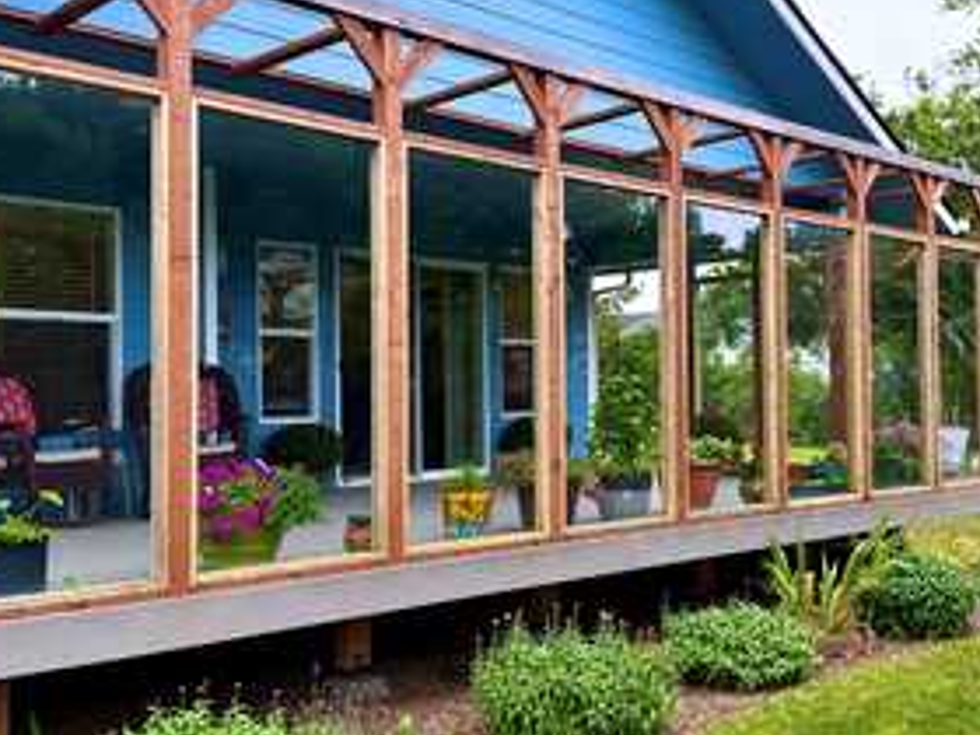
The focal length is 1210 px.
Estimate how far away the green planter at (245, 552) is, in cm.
524.6
